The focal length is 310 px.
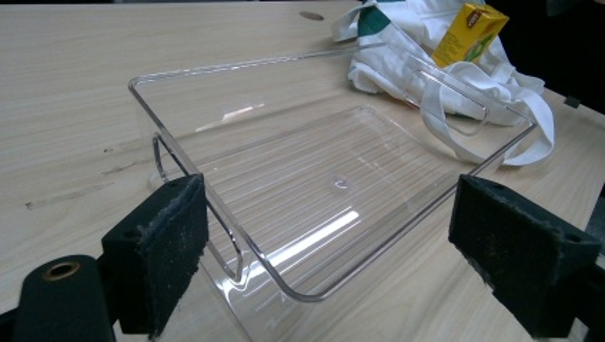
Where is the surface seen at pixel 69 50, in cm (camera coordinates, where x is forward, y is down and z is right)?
(32.6, -12.8, -24.7)

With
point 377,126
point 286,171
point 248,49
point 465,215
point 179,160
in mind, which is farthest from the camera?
point 248,49

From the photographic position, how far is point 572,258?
0.06 m

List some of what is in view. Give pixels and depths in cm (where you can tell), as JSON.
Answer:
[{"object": "carton", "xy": [471, 33], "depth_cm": 40.0}, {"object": "clear plastic tray", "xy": [336, 185]}]

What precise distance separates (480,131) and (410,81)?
120 mm

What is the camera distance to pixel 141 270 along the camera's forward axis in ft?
0.20

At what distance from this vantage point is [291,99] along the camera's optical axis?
0.35 m

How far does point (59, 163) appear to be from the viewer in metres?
0.22

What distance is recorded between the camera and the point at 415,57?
34.5 cm

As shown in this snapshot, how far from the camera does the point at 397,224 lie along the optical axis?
0.801ft

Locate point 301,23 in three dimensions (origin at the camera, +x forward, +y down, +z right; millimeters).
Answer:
(546, -261, 1)

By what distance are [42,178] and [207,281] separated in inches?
5.35

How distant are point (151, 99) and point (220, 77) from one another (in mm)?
84

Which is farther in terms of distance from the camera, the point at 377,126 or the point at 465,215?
the point at 377,126

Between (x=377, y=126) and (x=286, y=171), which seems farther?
(x=377, y=126)

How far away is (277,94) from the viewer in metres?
0.35

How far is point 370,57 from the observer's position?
14.81 inches

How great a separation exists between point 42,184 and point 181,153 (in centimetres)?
13.7
